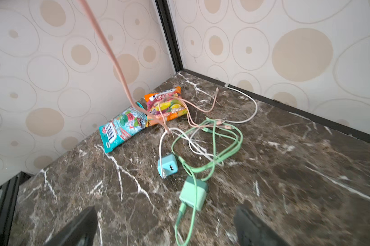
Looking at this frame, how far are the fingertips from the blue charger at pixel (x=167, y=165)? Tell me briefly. About 24.2 cm.
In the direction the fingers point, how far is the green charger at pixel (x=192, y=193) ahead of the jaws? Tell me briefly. 13.2 cm in the pointing direction.
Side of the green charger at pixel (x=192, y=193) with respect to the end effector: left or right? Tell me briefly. Right, no doubt.
